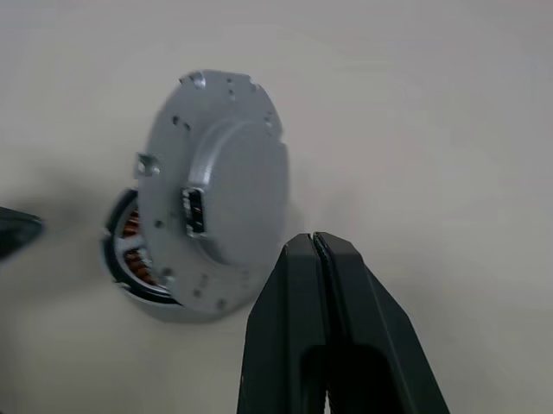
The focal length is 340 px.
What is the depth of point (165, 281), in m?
0.118
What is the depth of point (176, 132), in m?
0.115
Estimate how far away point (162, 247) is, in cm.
11.5
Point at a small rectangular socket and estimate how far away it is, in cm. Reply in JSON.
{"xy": [194, 211], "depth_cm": 11.9}
